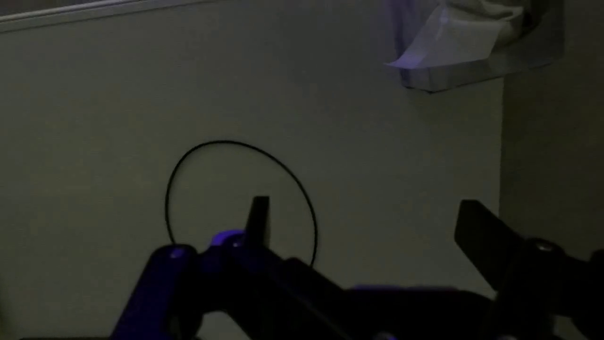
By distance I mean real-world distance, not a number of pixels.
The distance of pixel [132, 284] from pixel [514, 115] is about 105.0 cm.
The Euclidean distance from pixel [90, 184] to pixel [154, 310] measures 49.1 cm.
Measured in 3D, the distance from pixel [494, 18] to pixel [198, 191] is 39.9 cm.
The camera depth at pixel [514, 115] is 100.7 cm.
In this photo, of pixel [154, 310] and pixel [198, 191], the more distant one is pixel [198, 191].
